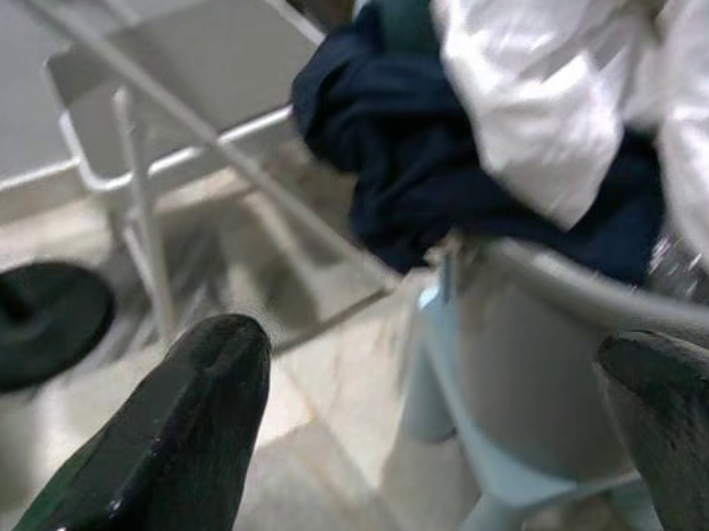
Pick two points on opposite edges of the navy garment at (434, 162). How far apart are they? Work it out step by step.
True span ≈ 25.7 cm
Endpoints: (292, 93), (647, 266)
Span in pixels = √((647 − 292)² + (266 − 93)²) = 395 px
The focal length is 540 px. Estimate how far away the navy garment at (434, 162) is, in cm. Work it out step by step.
Distance = focal length × true span ÷ span in pixels = 540 × 25.7 ÷ 395 = 35.1 cm
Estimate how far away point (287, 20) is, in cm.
88.9
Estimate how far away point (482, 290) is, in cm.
39.7
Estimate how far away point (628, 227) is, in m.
0.312
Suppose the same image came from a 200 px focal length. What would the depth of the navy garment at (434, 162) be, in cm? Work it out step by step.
Distance = focal length × true span ÷ span in pixels = 200 × 25.7 ÷ 395 = 13.0 cm
